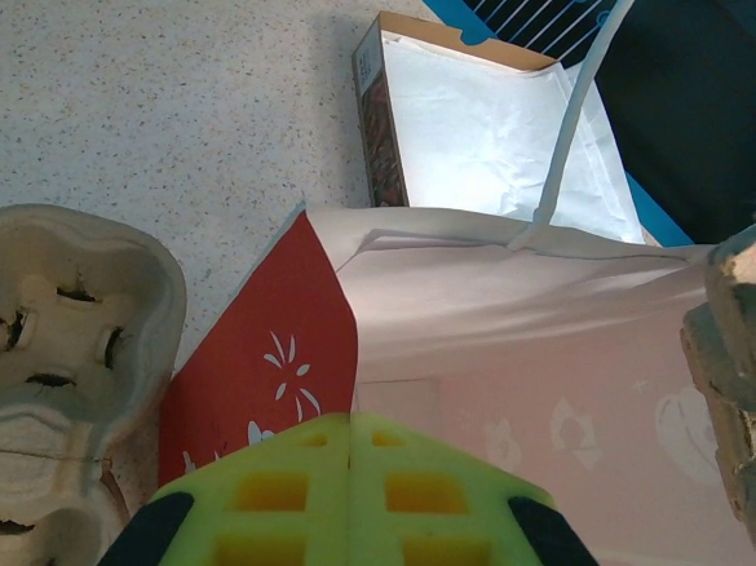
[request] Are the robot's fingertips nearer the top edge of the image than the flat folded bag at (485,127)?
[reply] No
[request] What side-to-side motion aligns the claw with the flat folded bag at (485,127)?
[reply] Right 12.3 cm
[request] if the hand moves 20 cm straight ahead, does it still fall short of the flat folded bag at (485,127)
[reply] Yes
